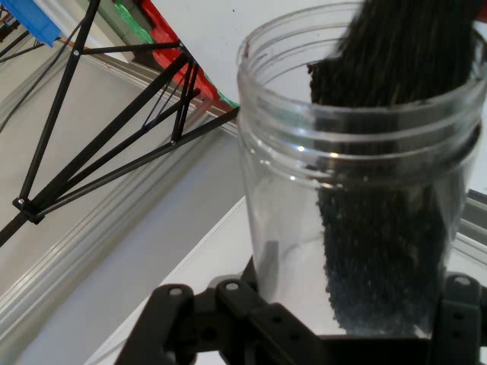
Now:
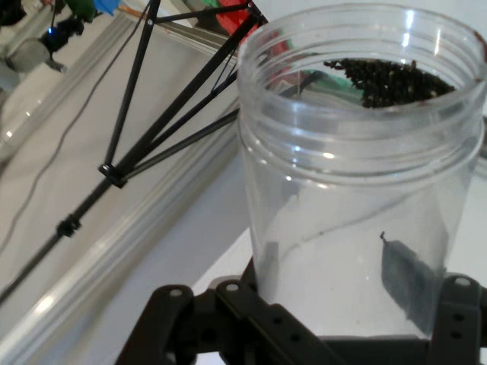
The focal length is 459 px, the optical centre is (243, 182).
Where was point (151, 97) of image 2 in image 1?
[85, 130]
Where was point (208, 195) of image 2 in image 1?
[136, 232]
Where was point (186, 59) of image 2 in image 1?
[124, 94]
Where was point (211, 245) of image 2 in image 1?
[136, 286]
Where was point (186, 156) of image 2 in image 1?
[115, 191]
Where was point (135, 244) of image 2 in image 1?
[55, 285]
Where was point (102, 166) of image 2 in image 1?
[17, 199]
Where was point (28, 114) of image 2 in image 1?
out of view
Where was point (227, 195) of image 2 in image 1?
[155, 232]
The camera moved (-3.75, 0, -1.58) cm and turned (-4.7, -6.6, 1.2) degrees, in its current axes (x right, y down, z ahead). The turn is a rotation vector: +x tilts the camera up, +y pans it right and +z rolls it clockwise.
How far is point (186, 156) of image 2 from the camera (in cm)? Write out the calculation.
Match in image 1: (115, 191)
Lens distortion: small
Without the rotation = (115, 191) rotated by (4.7, 6.6, -1.2) degrees = (170, 156)
Disparity in x = 170 - 186 = -16 px
Pixels from centre = 170 - 243 = -73 px
Depth = (focal length * move right - pixels from centre * move ahead) / disparity = (459 * (-3.75) - (-73) * (-1.58)) / (-16) = (-1721.25 - 115.34) / (-16) = -1836.59 / (-16) = 114.8 cm
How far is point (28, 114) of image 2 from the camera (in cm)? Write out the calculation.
Match in image 1: out of view, so can't triangulate
Depth ≈ 299.9 cm
